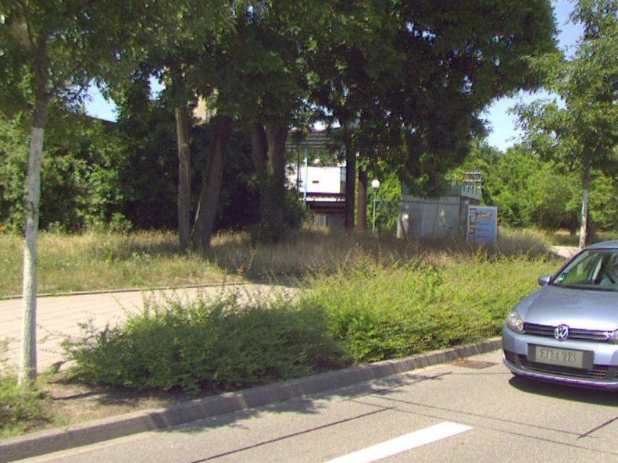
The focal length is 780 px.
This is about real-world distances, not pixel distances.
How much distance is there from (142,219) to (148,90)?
1380 centimetres

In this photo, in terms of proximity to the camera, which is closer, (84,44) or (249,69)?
(84,44)

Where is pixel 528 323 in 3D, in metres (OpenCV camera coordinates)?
(2.19, 0.88, 7.74)

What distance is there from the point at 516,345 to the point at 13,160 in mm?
20818

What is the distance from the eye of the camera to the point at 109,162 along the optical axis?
28889 millimetres

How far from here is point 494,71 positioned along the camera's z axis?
20.8 m

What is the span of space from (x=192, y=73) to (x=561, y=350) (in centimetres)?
1011

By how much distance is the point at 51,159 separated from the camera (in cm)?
2492

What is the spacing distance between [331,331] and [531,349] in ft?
7.38

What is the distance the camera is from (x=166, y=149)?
27.5 meters

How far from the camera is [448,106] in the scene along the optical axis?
23618 mm

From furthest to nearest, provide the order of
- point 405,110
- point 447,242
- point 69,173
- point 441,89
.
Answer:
point 447,242, point 69,173, point 441,89, point 405,110

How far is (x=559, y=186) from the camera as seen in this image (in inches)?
1944

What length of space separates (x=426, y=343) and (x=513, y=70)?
36.5 feet

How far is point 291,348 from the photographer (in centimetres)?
772

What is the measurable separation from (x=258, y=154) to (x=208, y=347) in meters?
19.1

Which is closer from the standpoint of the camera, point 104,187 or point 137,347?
point 137,347

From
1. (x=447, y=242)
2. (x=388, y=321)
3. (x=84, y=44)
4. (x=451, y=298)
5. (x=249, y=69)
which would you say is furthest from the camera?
(x=447, y=242)

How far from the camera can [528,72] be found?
59.5ft

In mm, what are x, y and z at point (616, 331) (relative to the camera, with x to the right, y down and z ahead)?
(2771, 865, 6983)

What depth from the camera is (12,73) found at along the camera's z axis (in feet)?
21.0

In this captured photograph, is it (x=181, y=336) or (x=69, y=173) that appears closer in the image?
(x=181, y=336)

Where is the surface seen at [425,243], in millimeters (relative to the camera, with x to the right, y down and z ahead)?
(3942, 407, 26121)
